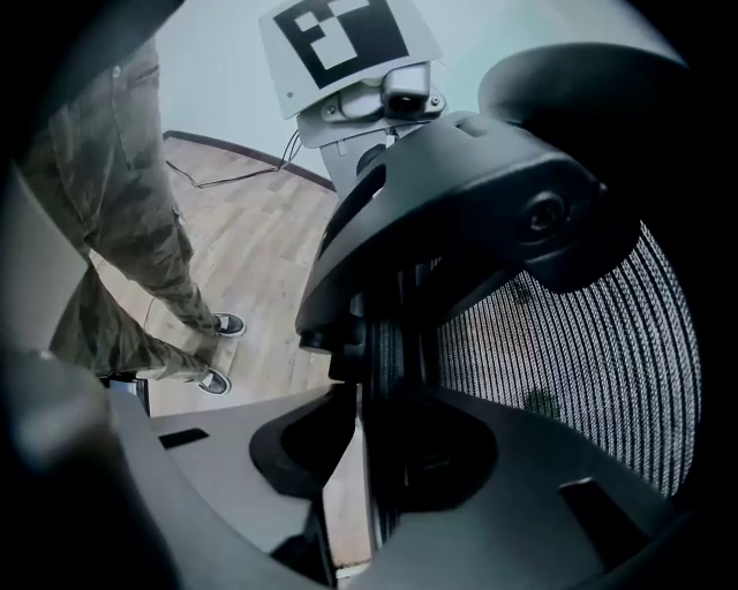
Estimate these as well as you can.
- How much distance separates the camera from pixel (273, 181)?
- 1271 mm
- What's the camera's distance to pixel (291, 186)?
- 1342 mm
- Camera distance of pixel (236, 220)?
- 962 mm
